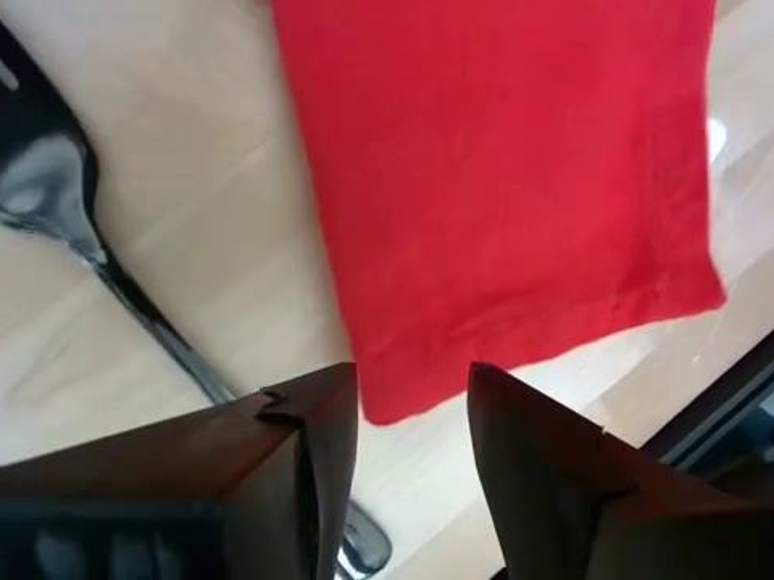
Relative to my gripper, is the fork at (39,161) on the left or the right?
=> left
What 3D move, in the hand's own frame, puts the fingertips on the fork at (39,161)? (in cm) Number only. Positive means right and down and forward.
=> (-7.0, -4.6, 0.6)
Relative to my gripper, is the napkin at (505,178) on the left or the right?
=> right
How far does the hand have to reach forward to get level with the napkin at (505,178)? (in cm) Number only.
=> 5.0
